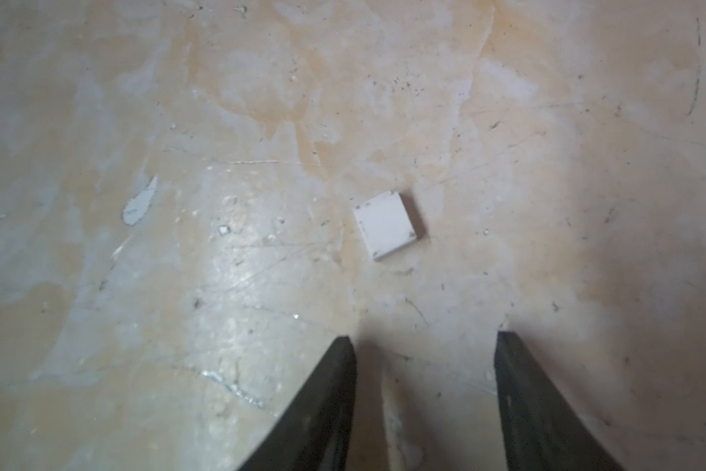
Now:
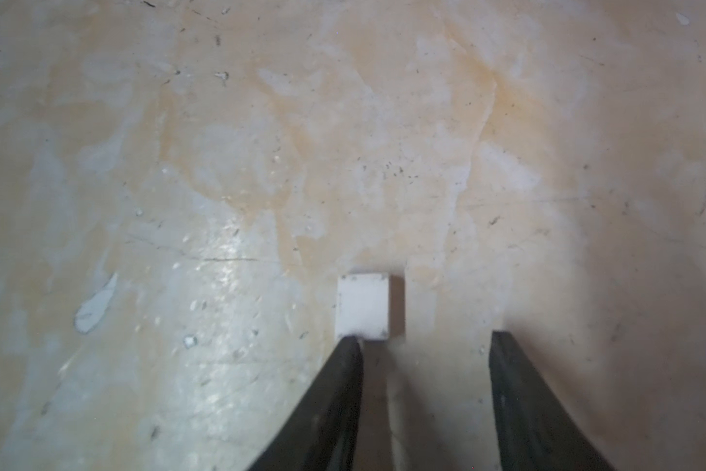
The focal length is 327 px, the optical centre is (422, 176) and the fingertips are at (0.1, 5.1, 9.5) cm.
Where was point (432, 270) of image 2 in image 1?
[439, 167]
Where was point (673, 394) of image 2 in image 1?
[663, 265]
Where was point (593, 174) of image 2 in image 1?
[587, 83]
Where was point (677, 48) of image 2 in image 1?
out of view
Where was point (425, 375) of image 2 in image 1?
[433, 254]
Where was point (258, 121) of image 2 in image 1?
[275, 47]
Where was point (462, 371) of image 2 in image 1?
[468, 249]
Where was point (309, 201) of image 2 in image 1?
[325, 112]
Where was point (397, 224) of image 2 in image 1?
[406, 130]
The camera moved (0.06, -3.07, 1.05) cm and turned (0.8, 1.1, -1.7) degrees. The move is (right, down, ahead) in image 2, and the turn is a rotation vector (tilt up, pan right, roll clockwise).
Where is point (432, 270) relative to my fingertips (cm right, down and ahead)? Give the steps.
In image 1: (439, 167)
Lens distortion: small
Corrected for the turn = (439, 167) rotated by (-0.8, -1.1, 1.7) degrees = (433, 172)
Shift in y = 172 - 270 = -98 px
Pixels from centre = 172 - 176 = -4 px
Depth = (focal length · move down - pixels from centre · move ahead) / shift = (327 · (-3.07) - (-4) · 1.05) / (-98) = (-1003.89 - (-4.2)) / (-98) = -999.69 / (-98) = 10.2 cm
Right of the camera ≈ 0.3 cm
Down from the camera ≈ 2.7 cm
Offset = (right, down, depth) - fingertips = (0.3, 2.7, 10.2) - (0.1, 5.1, 9.5) = (0.2, -2.4, 0.7) cm
Would the fingertips close on that exact spot? no
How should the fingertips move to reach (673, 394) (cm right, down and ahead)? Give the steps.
In image 1: (663, 265)
Lens distortion: small
Corrected for the turn = (663, 265) rotated by (-0.8, -1.1, 1.7) degrees = (652, 276)
Shift in y = 276 - 394 = -118 px
Pixels from centre = 276 - 176 = 100 px
Depth = (focal length · move down - pixels from centre · move ahead) / shift = (327 · (-3.07) - 100 · 1.05) / (-118) = (-1003.89 - 105) / (-118) = -1108.89 / (-118) = 9.4 cm
Right of the camera ≈ 7.3 cm
Down from the camera ≈ 5.8 cm
Offset = (right, down, depth) - fingertips = (7.3, 5.8, 9.4) - (0.1, 5.1, 9.5) = (7.2, 0.7, -0.1) cm
Would the fingertips close on that exact spot? no
